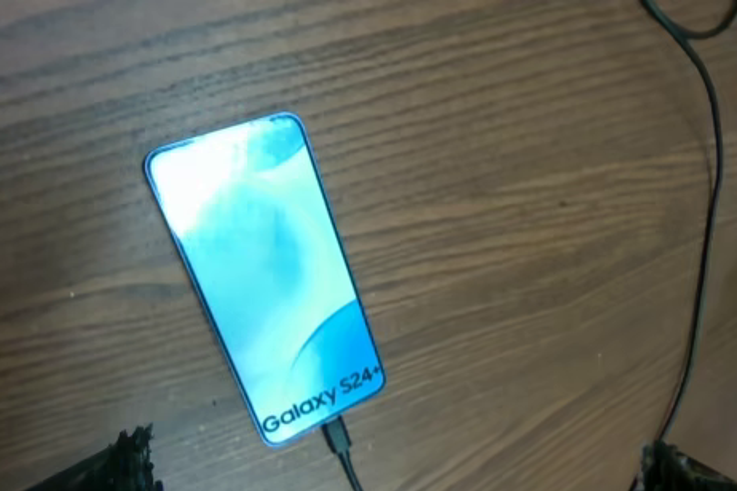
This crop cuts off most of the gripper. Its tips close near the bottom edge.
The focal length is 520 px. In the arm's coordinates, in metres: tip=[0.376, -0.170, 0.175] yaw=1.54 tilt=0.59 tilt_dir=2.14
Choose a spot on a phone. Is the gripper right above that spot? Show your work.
Phone: pixel (235, 182)
Where the gripper would land: (220, 311)
Gap right in the picture ≈ 0.008 m
Gap up in the picture ≈ 0.062 m
Picture right, in the arm's axes = (cos(yaw), sin(yaw)) = (cos(1.54), sin(1.54)) = (0.031, 1.000)
Picture up, in the arm's axes = (-sin(yaw), cos(yaw)) = (-1.000, 0.031)
Move = gap right × picture right + gap up × picture up = 0.008 × (0.031, 1.000) + 0.062 × (-1.000, 0.031) = (-0.062, 0.010) m
New position = tip + move = (0.376, -0.170) + (-0.062, 0.010) = (0.314, -0.160) m
Length of the move = √((-0.062)² + 0.010²) = 0.063 m
Lined up (within 0.02 m)? 0.063 ≥ 0.02, so no
